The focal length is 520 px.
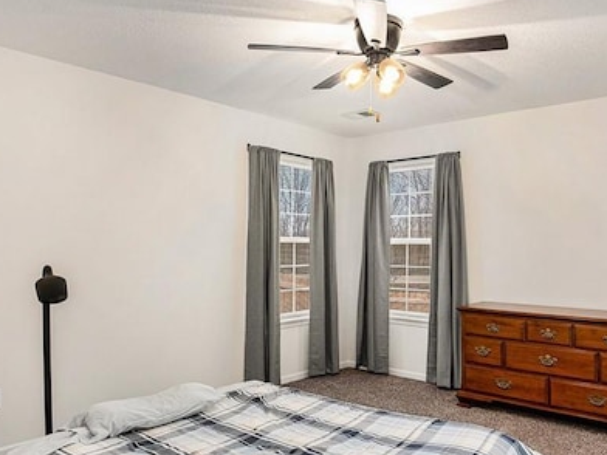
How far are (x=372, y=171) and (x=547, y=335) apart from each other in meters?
2.57

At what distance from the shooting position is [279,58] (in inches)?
139

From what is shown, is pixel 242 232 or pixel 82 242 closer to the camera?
pixel 82 242

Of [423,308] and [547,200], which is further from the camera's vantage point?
[423,308]

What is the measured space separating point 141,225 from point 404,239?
2.61 meters

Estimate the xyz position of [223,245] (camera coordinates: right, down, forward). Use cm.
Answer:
(-68, 16, 473)

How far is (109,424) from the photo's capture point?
2.60 metres

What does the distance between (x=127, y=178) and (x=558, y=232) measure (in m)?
3.55

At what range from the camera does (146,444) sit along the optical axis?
2.50 m

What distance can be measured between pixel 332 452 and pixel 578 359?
7.55ft

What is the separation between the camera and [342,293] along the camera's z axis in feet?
19.1

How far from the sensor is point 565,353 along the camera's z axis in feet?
12.0

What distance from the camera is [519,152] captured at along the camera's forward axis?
454 centimetres

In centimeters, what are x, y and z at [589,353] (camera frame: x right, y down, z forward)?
(210, 93, 353)

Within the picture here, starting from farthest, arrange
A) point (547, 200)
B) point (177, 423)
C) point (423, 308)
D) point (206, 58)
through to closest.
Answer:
point (423, 308) > point (547, 200) > point (206, 58) > point (177, 423)

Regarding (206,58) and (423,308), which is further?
(423,308)

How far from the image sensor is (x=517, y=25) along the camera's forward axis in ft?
9.24

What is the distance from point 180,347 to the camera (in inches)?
172

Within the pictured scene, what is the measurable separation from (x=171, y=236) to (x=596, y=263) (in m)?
3.52

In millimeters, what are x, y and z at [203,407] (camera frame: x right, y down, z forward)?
(-534, 994, 2903)

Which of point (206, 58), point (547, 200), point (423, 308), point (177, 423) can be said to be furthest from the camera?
point (423, 308)

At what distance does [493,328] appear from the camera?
13.3 ft

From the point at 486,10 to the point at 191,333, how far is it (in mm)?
3304
